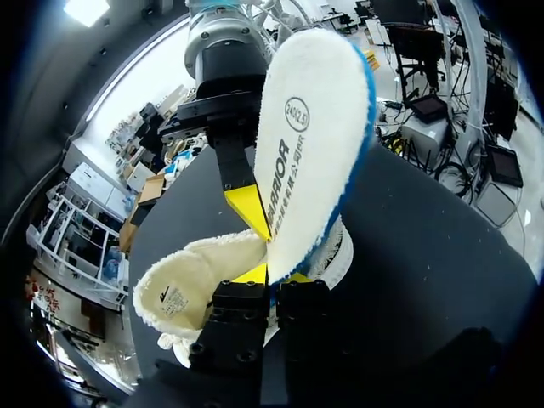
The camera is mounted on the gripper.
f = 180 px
Question: Could you estimate how far the insole at (x=311, y=144) is from the camera?
Answer: 0.054 m.

Question: Could you estimate how far the spot at (x=173, y=71) is from the camera?
Answer: 2.969 m.

Question: Could you estimate how far the spot at (x=209, y=66) is from the camera?
Answer: 0.105 m.

Question: Could you estimate how far the spot at (x=173, y=195) is from the camera?
Answer: 0.472 m.

Question: Could you estimate how far the spot at (x=281, y=213) is from the camera?
Answer: 0.083 m.

Question: Could you estimate how far the spot at (x=371, y=306) is from the camera?
Answer: 0.124 m.

Question: Which is closer to the camera if you compare the spot at (x=419, y=140) and the spot at (x=298, y=235)?
Answer: The spot at (x=298, y=235).

Question: Compute the norm of the vector from the insole at (x=311, y=144) to the spot at (x=298, y=235).
Answer: 0.036 m.

